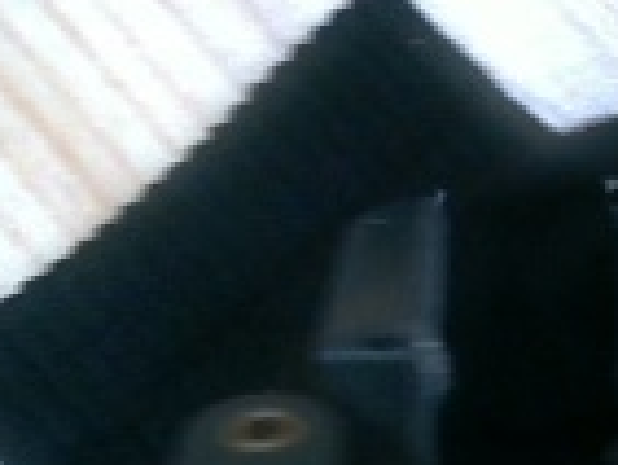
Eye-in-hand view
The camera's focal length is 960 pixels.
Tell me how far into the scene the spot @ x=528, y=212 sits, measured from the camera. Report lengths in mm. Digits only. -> 97
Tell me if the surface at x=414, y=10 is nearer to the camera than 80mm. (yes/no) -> no
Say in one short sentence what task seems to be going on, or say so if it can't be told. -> The task can't be told from this dark, blurry close-up.
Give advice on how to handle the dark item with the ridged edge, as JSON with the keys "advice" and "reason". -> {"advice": "Approach slowly and get a clearer view before gripping it", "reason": "The view is dark and blurry, so its shape and material are hard to make out"}
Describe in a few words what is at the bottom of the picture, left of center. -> A dark round part with a brownish ring
